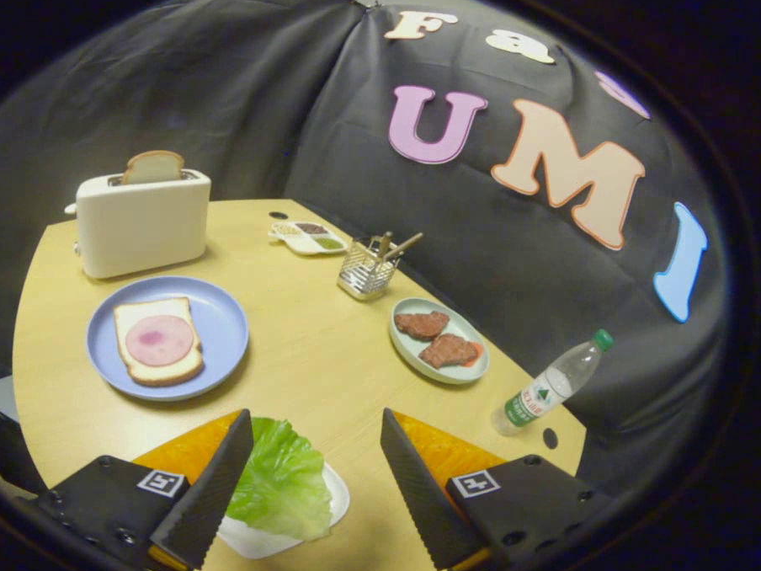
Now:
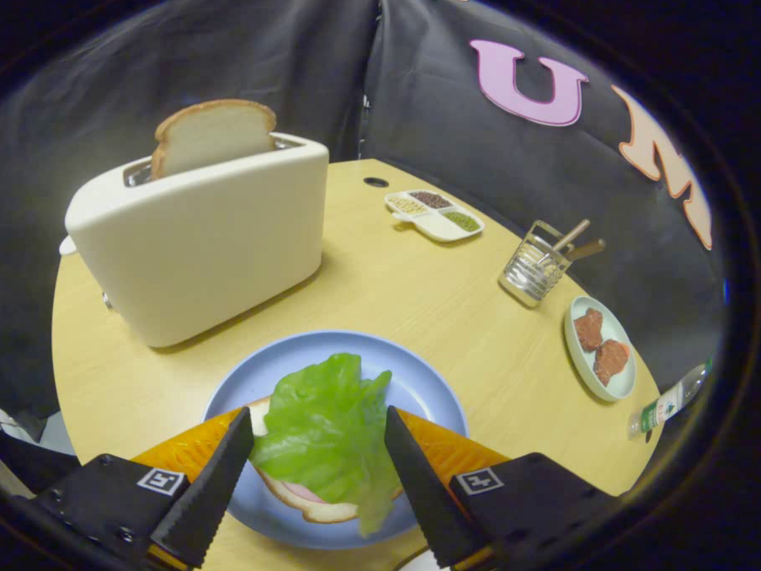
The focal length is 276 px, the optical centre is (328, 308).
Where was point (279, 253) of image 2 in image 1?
[173, 236]
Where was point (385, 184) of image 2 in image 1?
[286, 217]
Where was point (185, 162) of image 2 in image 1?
[137, 179]
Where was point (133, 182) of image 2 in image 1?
[111, 184]
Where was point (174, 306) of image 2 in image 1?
[112, 252]
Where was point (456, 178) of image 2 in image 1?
[351, 216]
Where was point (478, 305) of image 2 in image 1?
[309, 291]
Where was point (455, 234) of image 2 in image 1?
[314, 250]
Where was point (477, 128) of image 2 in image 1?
[373, 173]
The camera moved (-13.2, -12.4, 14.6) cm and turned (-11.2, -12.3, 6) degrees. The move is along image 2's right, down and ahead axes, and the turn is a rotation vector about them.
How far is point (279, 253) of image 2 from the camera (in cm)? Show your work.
Match in image 1: (173, 236)
Lens distortion: too large to triangulate
Estimated depth ≈ 23.5 cm
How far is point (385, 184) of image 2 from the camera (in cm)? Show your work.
Match in image 1: (286, 217)
Lens distortion: too large to triangulate
Estimated depth ≈ 53.4 cm
